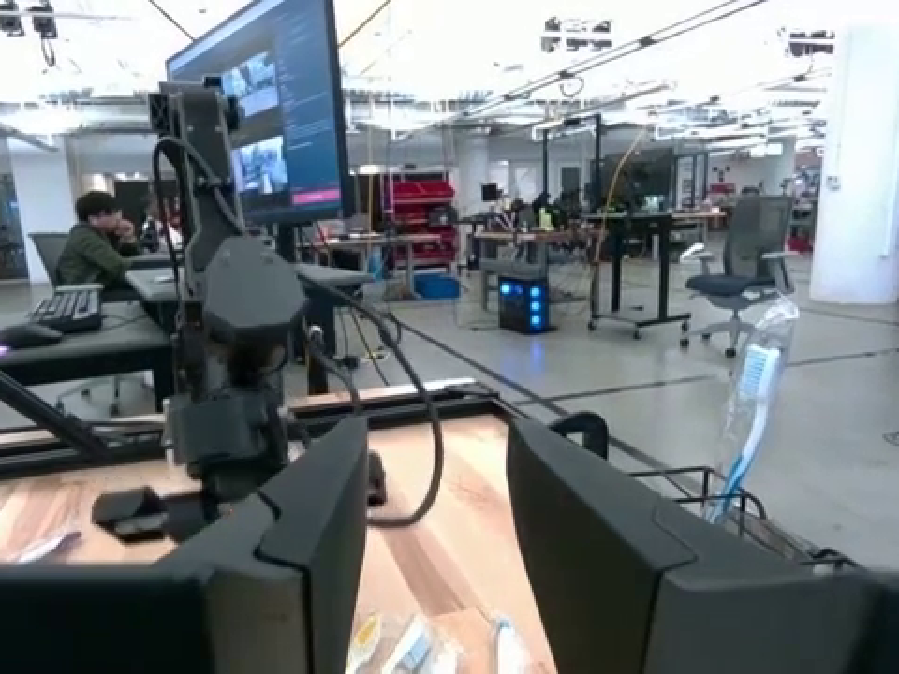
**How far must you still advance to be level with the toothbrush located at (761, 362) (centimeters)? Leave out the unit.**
22.1

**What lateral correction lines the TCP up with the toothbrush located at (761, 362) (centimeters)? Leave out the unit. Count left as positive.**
-20.4

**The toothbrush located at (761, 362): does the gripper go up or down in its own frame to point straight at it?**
down

